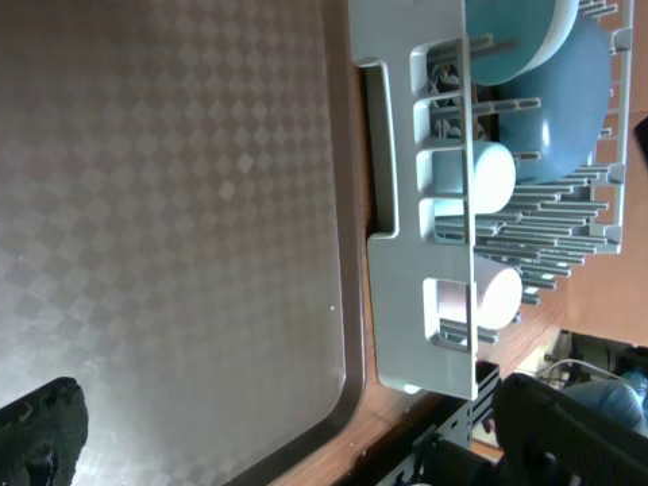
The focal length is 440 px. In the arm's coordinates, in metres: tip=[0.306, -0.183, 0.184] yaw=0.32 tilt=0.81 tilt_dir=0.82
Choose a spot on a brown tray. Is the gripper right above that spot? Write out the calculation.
Brown tray: at (126, 208)
Spot straight below the gripper: (46, 278)
Gap right in the image ≈ 0.044 m
Gap up in the image ≈ 0.038 m
Image right, in the arm's axes = (cos(yaw), sin(yaw)) = (cos(0.32), sin(0.32)) = (0.949, 0.315)
Image up, in the arm's axes = (-sin(yaw), cos(yaw)) = (-0.315, 0.949)
Move = gap right × image right + gap up × image up = 0.044 × (0.949, 0.315) + 0.038 × (-0.315, 0.949) = (0.030, 0.050) m
Target = tip + move = (0.306, -0.183) + (0.030, 0.050) = (0.336, -0.133) m
Distance to move = √(0.030² + 0.050²) = 0.058 m
Lined up (within 0.02 m)? 0.058 ≥ 0.02, so no
